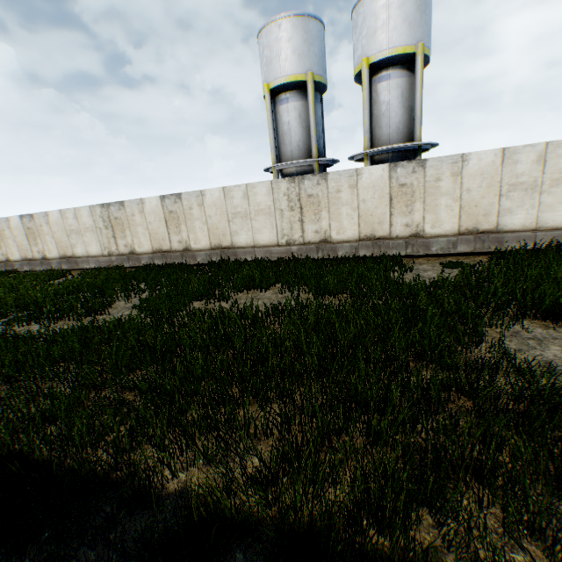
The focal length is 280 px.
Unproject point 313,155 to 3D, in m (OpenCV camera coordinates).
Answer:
(1.97, -7.70, 17.28)

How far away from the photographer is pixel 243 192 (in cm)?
1303

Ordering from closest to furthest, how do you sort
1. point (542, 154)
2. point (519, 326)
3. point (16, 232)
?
point (519, 326) < point (542, 154) < point (16, 232)

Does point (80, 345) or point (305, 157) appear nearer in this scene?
point (80, 345)

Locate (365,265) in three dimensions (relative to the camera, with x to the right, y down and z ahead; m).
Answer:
(3.04, -0.55, 10.09)

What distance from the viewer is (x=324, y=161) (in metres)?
17.6

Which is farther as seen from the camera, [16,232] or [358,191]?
[16,232]

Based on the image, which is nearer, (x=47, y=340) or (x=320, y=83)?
(x=47, y=340)

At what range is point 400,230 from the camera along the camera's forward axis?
11461 mm

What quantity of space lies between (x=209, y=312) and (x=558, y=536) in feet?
20.2

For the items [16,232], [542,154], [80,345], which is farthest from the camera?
[16,232]

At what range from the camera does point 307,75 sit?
1616 centimetres

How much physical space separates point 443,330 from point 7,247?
26001 mm

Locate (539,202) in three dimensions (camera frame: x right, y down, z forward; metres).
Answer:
(9.07, -2.76, 9.86)

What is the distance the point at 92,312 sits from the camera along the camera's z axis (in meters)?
8.61

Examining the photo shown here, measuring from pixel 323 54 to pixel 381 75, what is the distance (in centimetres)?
403

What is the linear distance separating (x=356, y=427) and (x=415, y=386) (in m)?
0.97

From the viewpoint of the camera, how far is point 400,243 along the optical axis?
37.9 ft

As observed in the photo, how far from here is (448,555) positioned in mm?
2143

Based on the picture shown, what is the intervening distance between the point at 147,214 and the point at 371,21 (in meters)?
15.4

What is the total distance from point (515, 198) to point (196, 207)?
13.2 m

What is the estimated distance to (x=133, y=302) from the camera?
966 centimetres

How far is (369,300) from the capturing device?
7.13m
